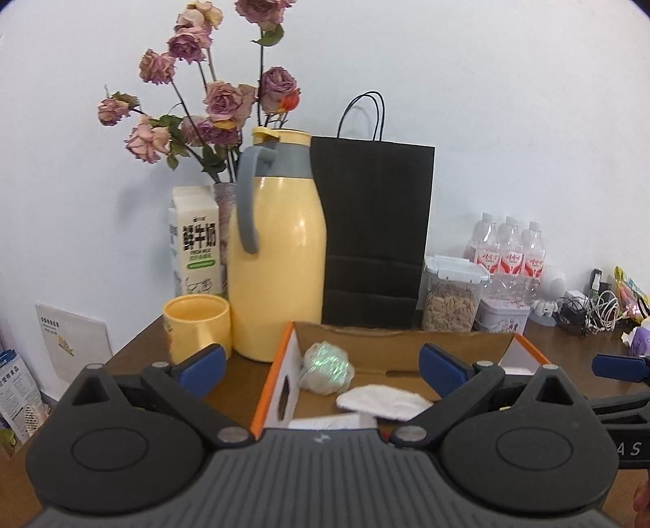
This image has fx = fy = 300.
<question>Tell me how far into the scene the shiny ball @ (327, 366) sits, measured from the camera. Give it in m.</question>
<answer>0.332 meters</answer>
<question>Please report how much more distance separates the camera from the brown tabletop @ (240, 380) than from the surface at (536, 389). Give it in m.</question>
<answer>0.292 meters</answer>
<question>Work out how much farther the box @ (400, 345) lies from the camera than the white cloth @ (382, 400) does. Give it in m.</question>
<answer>0.071 meters</answer>
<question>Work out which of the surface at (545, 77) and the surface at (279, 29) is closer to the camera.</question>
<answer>the surface at (279, 29)</answer>
